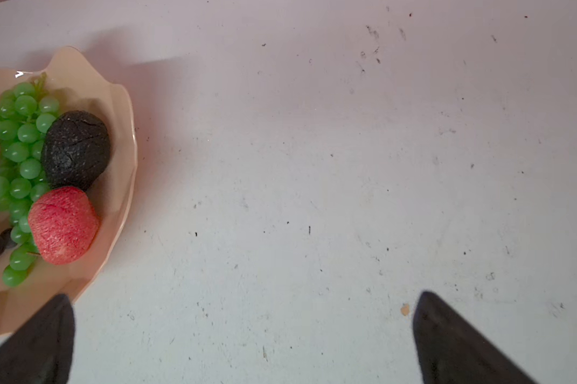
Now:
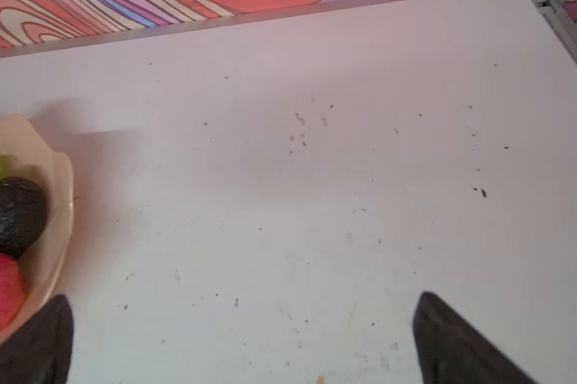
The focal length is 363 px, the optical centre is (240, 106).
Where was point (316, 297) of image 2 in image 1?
[398, 225]
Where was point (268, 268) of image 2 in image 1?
[342, 195]
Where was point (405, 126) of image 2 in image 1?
[504, 32]
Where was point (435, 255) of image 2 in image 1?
[542, 180]
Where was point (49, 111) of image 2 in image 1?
[100, 42]
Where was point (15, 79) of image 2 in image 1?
[62, 11]
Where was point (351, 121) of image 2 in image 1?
[435, 31]
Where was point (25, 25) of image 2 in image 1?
out of view
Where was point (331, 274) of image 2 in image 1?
[414, 201]
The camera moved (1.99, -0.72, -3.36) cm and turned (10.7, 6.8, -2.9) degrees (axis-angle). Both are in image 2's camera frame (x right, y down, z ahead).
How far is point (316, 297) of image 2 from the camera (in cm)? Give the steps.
In image 1: (398, 225)
Lens distortion: small, but non-square pixels can throw off triangulation
Depth ≈ 31.0 cm
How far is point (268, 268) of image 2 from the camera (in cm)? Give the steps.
In image 1: (342, 195)
Lens distortion: small, but non-square pixels can throw off triangulation
Depth ≈ 32.8 cm
